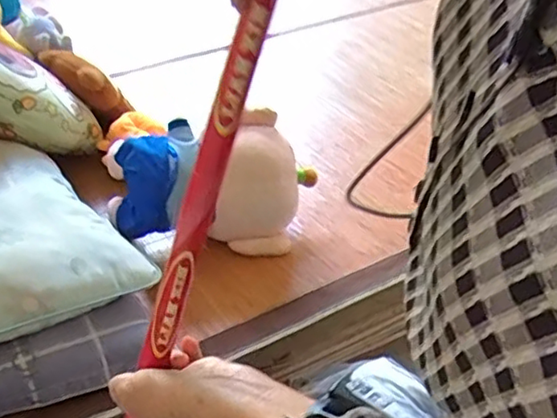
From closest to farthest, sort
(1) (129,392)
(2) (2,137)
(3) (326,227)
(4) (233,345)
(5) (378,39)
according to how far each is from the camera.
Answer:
(1) (129,392) → (4) (233,345) → (2) (2,137) → (3) (326,227) → (5) (378,39)

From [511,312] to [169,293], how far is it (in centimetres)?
25.3

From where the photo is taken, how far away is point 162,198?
37.46 inches

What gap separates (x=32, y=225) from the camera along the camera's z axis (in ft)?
2.766

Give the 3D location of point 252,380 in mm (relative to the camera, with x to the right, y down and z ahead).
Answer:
(-16, 108, 390)

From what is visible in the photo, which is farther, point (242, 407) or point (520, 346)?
point (242, 407)

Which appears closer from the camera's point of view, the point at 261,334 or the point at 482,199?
the point at 482,199

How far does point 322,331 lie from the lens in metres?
1.097

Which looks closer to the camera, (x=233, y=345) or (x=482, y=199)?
(x=482, y=199)

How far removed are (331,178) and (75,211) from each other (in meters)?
0.562

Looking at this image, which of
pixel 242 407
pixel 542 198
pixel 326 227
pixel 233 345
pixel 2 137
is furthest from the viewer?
pixel 326 227

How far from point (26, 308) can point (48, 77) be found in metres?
0.560

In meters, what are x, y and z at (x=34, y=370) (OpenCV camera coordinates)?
(-0.305, 0.201, 0.747)

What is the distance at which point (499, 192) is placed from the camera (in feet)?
0.718

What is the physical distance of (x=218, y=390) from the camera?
379 millimetres

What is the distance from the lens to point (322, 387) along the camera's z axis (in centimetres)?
86.2

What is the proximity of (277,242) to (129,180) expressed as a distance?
27.0 centimetres

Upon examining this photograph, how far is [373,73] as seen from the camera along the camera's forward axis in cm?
166.7

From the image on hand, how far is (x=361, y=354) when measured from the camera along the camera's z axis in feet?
3.956

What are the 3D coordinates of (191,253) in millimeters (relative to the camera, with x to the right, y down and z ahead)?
(-56, 29, 399)

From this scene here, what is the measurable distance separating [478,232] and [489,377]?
0.051 m

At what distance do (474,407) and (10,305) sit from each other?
64.3 cm

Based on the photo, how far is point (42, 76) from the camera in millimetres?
1116
